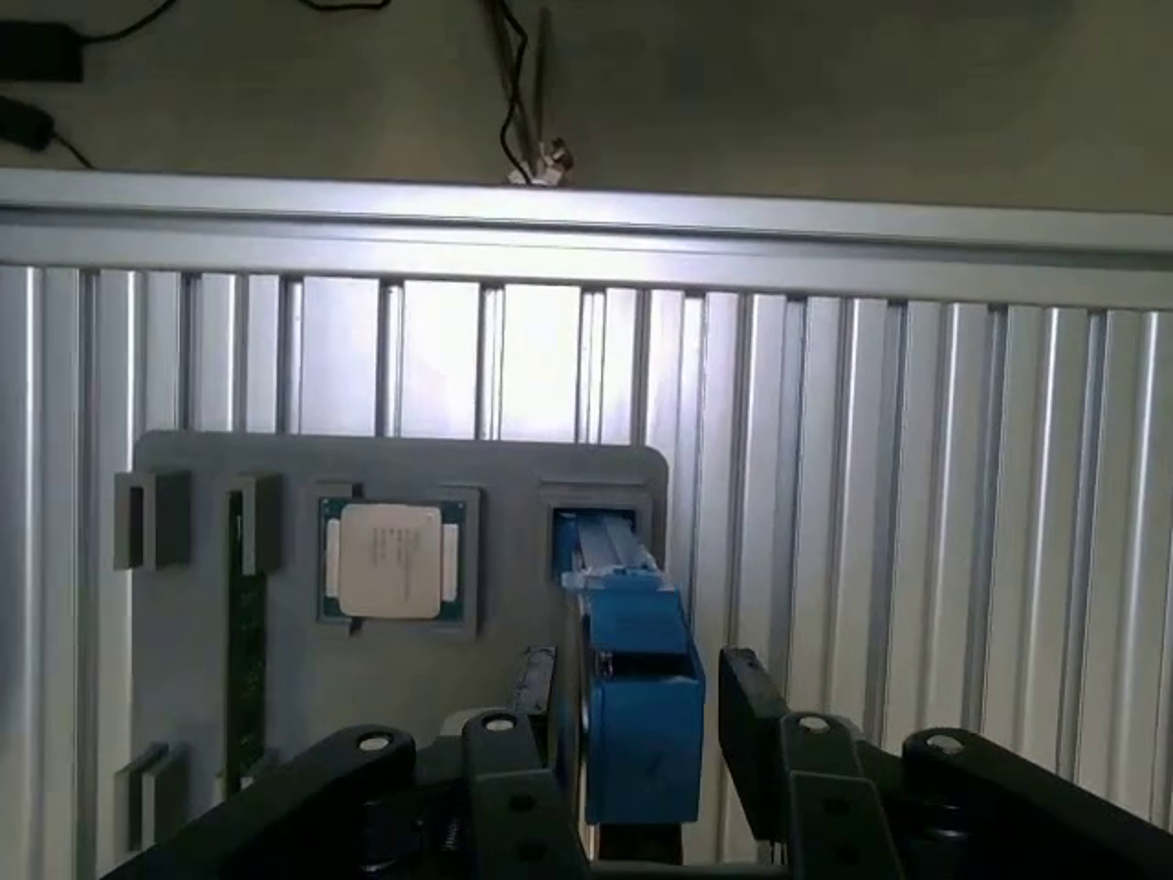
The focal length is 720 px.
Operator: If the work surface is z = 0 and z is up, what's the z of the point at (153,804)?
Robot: 28 mm
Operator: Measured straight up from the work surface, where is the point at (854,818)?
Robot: 203 mm
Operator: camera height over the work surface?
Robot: 284 mm
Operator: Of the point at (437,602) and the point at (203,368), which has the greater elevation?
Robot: the point at (437,602)
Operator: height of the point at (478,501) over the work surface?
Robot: 18 mm
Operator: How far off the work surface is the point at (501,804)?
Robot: 200 mm
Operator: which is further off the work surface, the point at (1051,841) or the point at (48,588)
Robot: the point at (1051,841)
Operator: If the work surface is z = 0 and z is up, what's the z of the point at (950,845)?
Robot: 190 mm
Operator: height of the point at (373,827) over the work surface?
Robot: 191 mm
